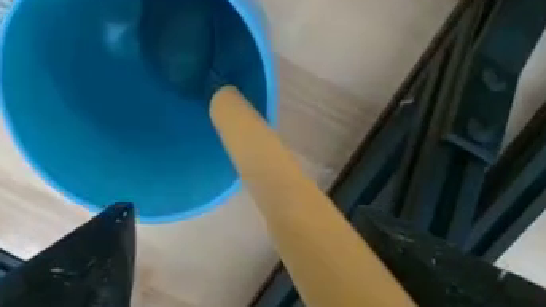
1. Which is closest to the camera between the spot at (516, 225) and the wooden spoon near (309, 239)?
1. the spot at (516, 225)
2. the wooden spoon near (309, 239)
2
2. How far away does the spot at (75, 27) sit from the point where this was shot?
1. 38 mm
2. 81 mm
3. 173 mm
3
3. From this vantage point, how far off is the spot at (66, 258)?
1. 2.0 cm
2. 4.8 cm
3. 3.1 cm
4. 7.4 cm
4
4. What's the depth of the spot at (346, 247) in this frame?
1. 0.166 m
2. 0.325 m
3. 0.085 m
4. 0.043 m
3
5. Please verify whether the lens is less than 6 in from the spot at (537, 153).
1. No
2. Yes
1
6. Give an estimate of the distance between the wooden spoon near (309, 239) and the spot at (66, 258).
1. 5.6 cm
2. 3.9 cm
2
